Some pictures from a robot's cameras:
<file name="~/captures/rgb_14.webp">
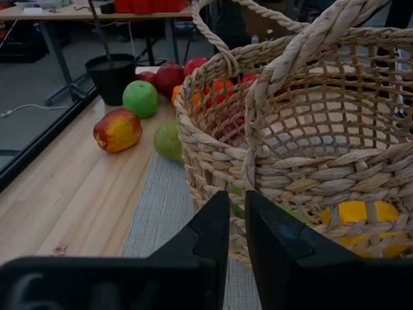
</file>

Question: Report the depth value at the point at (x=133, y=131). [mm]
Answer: 540mm

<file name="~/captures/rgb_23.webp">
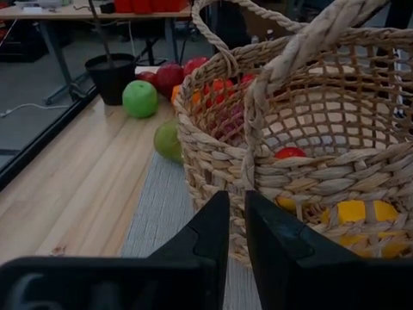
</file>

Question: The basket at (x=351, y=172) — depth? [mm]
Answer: 168mm

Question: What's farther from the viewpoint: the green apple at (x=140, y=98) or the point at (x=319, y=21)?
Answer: The green apple at (x=140, y=98)

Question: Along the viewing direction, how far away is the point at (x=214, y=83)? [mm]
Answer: 348mm

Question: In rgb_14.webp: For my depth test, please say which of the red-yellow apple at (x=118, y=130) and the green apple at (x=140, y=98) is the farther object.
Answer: The green apple

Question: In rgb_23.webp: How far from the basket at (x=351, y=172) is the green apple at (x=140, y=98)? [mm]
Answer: 520mm

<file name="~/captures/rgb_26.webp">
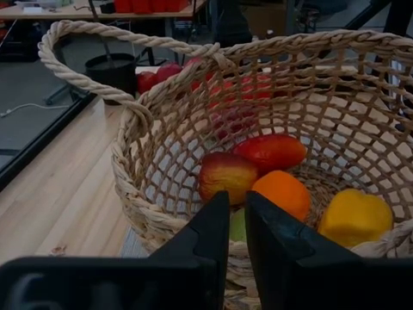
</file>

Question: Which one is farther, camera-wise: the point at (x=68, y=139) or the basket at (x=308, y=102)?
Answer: The point at (x=68, y=139)

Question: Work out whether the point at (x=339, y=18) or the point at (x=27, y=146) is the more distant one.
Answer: The point at (x=339, y=18)

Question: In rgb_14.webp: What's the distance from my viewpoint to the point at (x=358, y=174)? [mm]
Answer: 168mm

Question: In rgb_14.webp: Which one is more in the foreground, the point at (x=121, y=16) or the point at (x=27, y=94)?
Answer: The point at (x=121, y=16)

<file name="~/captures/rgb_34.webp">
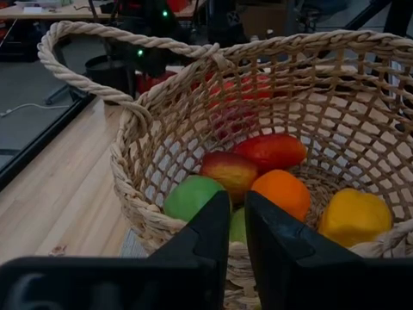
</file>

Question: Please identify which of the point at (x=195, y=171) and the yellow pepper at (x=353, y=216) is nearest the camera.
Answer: The yellow pepper at (x=353, y=216)

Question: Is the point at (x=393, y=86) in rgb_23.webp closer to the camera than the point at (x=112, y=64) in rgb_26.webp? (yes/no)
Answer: Yes

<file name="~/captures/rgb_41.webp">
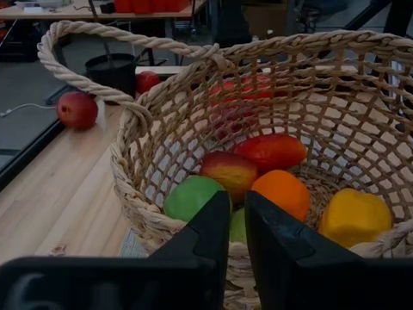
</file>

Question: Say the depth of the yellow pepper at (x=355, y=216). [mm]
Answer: 285mm

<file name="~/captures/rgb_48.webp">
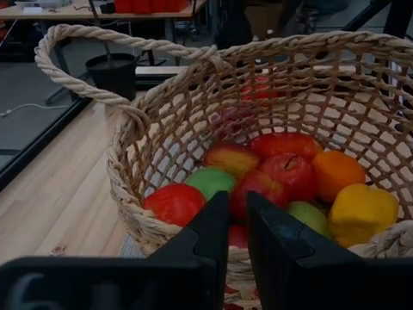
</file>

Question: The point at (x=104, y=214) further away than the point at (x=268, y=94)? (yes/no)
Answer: Yes

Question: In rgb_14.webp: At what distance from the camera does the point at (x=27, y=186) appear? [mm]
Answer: 475mm

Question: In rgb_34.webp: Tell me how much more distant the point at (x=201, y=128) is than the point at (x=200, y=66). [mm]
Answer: 56mm

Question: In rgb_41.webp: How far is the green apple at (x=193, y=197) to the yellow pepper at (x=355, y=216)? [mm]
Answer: 172mm

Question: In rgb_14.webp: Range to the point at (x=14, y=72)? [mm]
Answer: 3727mm

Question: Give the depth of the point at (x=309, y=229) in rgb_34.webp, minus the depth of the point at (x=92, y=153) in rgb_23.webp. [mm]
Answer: -471mm

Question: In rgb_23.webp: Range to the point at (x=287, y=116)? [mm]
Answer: 390mm

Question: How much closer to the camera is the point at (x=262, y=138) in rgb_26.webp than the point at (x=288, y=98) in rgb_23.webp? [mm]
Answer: 67mm

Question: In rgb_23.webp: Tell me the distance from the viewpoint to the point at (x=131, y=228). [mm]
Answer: 389mm

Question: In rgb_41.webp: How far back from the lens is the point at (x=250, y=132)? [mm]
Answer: 373mm

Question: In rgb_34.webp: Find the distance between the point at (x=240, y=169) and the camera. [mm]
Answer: 330mm

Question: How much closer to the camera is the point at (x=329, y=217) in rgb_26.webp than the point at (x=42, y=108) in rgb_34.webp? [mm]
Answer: 2689mm

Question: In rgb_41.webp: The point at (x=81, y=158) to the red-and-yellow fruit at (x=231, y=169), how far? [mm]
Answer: 329mm

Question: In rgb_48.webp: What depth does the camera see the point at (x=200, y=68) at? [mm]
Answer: 292mm

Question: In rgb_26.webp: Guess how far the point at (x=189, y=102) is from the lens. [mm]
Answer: 315mm

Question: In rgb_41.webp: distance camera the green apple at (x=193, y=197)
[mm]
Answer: 303mm

